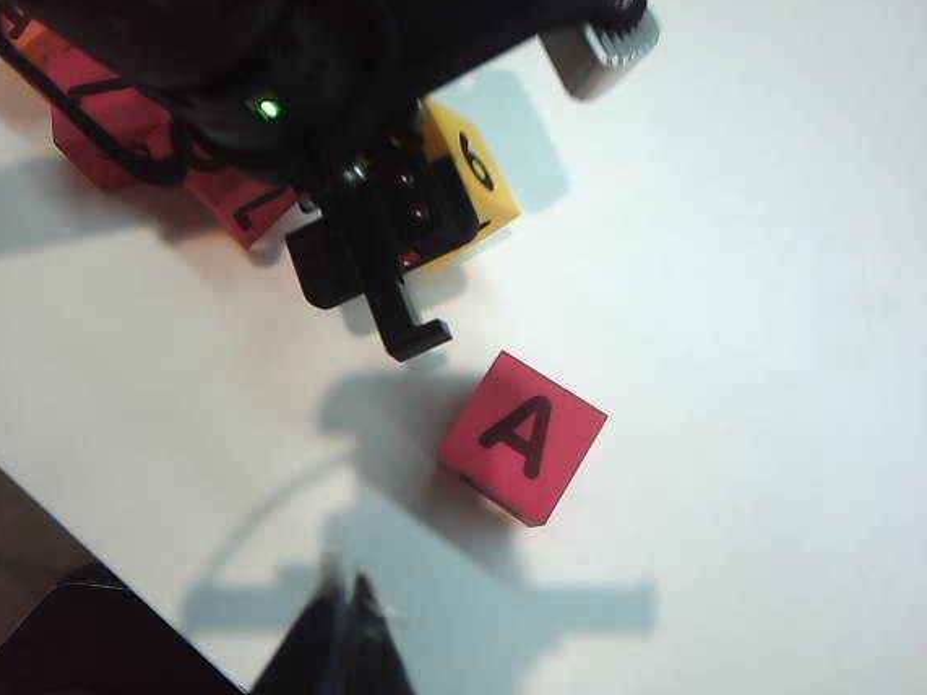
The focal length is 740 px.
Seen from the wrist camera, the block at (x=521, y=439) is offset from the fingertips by forty-eight millimetres to the right.
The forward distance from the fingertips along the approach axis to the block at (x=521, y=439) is one hundred sixty-two millimetres.
